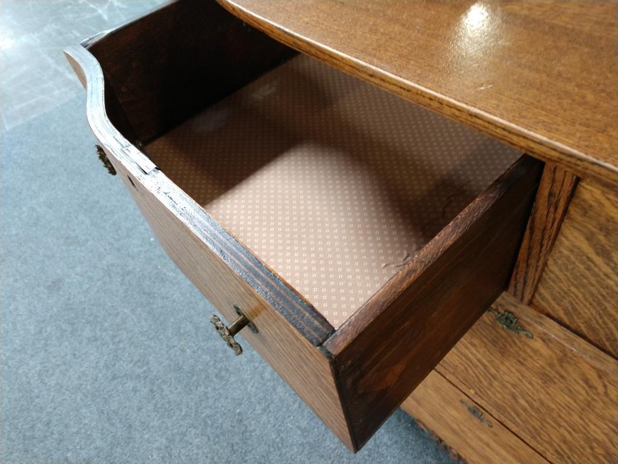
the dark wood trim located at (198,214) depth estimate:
729 millimetres
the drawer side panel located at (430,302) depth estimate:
721 millimetres
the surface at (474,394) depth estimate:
1053 millimetres
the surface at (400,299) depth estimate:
661 millimetres
